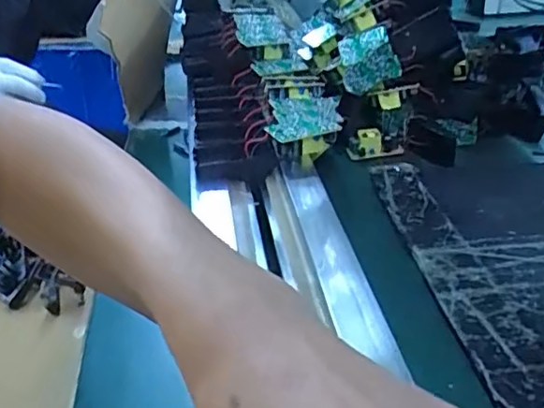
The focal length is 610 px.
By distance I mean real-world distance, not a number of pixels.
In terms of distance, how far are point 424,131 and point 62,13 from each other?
751mm

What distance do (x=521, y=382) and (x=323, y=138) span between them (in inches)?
10.71

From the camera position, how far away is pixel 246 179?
1.774 feet

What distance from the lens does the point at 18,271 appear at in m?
0.53

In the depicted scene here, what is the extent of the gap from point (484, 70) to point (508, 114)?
69mm

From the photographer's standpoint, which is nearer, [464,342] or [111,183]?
[111,183]

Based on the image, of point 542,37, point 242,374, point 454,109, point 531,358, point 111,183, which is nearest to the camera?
point 242,374

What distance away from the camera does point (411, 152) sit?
0.72 metres

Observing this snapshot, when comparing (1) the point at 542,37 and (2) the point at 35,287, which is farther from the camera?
(1) the point at 542,37

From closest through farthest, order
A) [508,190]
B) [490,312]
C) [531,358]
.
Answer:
1. [531,358]
2. [490,312]
3. [508,190]

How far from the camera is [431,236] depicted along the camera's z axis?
21.86 inches

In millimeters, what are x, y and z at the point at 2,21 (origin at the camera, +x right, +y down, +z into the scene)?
(-426, -289, 974)

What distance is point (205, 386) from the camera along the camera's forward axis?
0.20 m

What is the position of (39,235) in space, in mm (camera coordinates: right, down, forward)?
(-117, 16, 311)

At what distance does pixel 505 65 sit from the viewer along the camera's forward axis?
79.6cm

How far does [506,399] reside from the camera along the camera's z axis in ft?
1.24

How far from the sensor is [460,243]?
1.758 feet

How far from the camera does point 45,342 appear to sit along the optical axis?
47.6 cm

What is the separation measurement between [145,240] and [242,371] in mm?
80

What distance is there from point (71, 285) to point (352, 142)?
36.3 cm

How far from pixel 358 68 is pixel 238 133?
0.768 feet

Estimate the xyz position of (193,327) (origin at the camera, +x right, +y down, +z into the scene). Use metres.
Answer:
(-0.028, 0.044, 0.217)
